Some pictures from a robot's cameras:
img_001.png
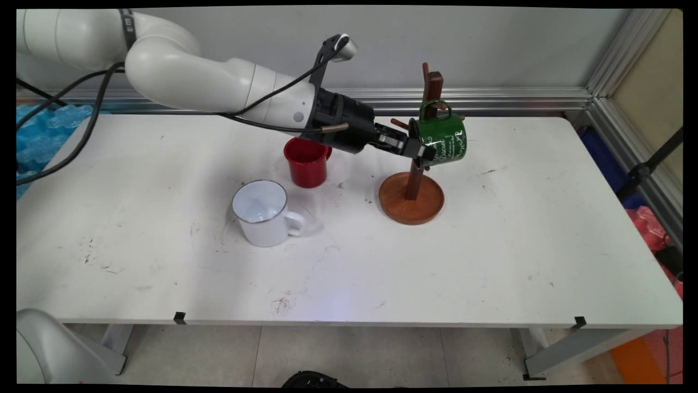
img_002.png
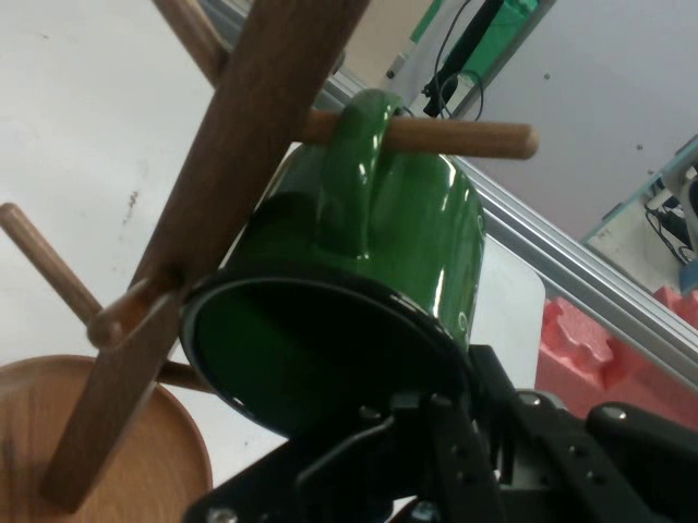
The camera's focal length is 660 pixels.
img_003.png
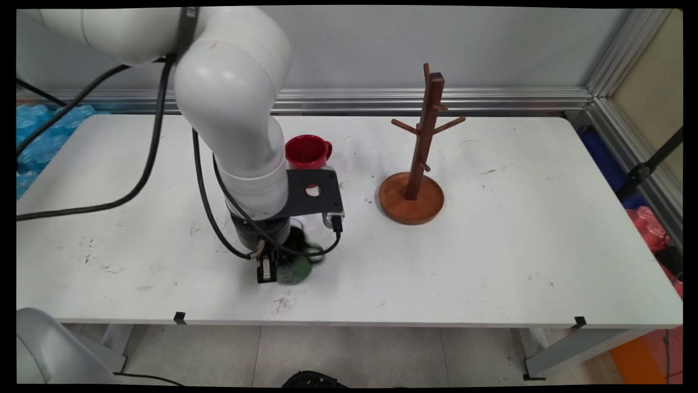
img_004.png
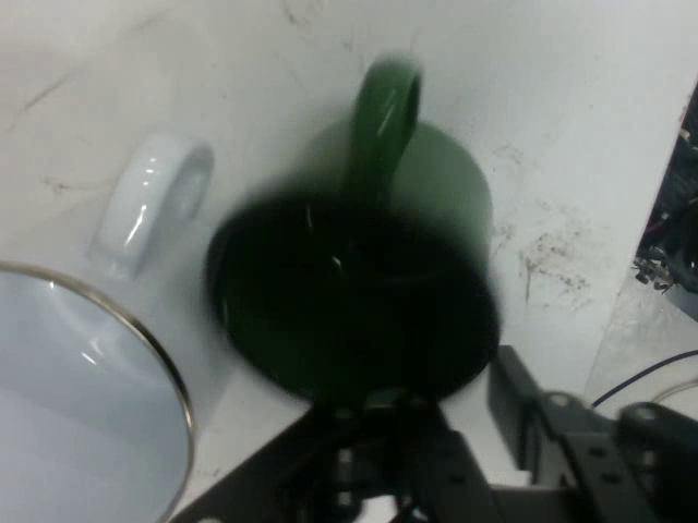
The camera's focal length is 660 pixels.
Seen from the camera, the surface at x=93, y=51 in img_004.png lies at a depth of two hundred seventy-three millimetres.
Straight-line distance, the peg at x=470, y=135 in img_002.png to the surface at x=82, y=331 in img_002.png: three hundred thirty-seven millimetres.
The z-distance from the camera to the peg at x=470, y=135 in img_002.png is one hundred sixty-nine millimetres.
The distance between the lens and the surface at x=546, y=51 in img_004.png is two hundred fifty-seven millimetres.
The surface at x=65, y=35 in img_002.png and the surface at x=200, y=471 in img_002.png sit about four hundred thirty-seven millimetres from each other.
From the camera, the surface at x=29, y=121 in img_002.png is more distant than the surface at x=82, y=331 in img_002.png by ninety-two millimetres.
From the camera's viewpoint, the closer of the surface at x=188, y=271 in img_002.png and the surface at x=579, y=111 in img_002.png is the surface at x=188, y=271 in img_002.png.
